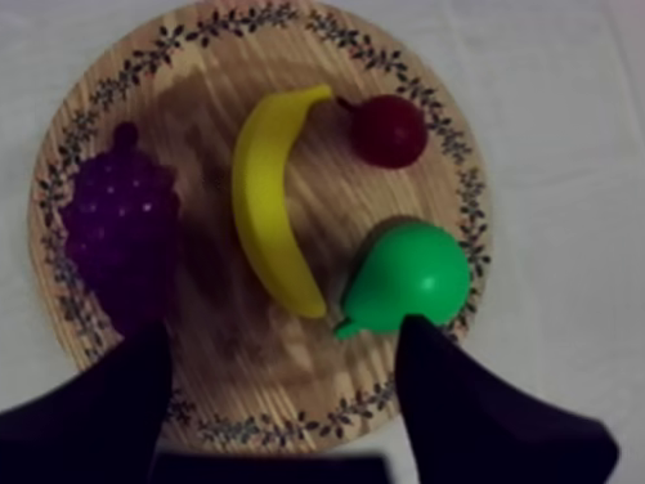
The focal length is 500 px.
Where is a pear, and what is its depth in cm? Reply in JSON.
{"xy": [411, 277], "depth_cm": 27.6}
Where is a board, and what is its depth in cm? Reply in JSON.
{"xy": [206, 115], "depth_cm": 30.6}
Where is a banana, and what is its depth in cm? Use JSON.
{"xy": [271, 193], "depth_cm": 28.0}
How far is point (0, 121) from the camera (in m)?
0.27
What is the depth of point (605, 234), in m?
0.38
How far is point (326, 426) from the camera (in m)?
0.31
